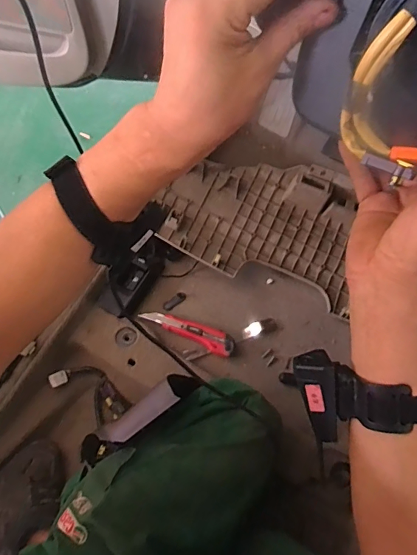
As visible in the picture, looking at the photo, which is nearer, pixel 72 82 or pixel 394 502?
pixel 394 502

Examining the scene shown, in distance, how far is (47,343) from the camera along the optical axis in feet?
2.32

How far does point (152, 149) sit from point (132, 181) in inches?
1.02

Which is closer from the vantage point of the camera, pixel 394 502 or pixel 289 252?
pixel 394 502

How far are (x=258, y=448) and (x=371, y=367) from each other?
0.999ft

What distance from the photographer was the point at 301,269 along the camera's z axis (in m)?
0.81

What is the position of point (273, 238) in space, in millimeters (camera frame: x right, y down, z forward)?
(129, -76, 811)

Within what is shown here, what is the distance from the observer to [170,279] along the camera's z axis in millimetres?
826

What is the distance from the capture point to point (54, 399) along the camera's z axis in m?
0.74

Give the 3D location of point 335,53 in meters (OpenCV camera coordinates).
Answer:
(0.083, -0.146, 0.267)

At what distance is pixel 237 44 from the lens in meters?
0.23

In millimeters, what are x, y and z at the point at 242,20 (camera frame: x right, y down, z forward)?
(19, -141, 225)

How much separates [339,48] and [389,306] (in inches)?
7.00

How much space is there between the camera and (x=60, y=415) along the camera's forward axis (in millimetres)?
749

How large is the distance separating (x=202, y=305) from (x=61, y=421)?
1.095 feet

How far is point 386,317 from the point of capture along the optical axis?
29.9 cm

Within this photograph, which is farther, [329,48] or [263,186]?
[263,186]

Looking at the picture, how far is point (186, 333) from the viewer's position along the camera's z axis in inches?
30.33

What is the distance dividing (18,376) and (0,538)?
24.6 cm

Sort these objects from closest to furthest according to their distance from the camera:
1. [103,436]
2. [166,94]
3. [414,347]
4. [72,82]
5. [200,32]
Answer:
[200,32] < [166,94] < [414,347] < [103,436] < [72,82]

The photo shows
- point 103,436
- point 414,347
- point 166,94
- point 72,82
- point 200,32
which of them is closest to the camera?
point 200,32

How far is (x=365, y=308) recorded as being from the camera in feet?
1.03

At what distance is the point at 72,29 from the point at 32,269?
0.62m
